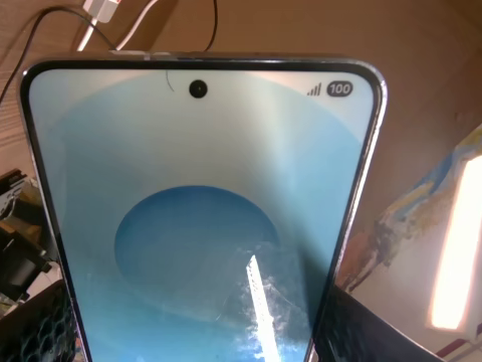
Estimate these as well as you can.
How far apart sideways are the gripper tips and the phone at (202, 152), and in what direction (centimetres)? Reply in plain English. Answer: Looks like 0.2 cm right.
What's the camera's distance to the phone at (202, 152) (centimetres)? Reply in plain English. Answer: I'd estimate 6.9 cm.
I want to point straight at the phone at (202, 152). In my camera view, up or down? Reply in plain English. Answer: The gripper should go up.
